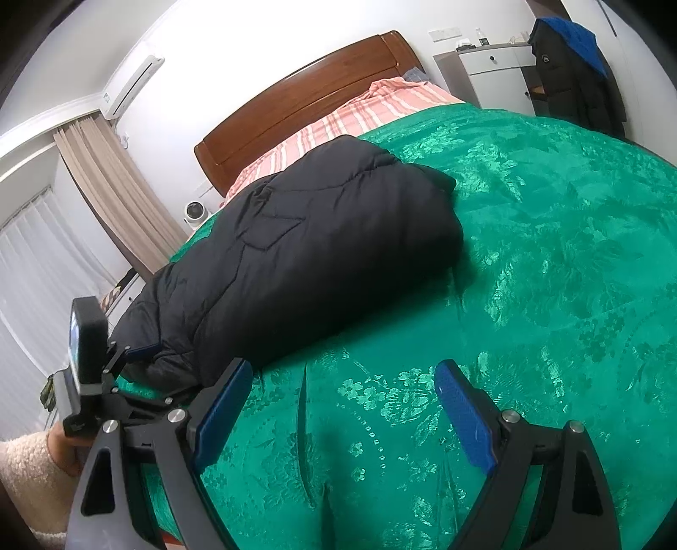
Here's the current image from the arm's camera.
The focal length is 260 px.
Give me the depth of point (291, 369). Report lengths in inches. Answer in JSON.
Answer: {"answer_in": 7.3}
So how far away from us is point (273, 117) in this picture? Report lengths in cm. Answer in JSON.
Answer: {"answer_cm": 154.0}
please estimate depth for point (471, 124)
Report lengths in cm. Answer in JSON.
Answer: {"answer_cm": 36.0}
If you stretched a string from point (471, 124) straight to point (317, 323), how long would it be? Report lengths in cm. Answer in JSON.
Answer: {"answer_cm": 44.6}
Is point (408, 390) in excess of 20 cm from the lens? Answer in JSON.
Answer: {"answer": false}
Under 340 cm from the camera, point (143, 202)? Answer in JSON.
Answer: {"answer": true}
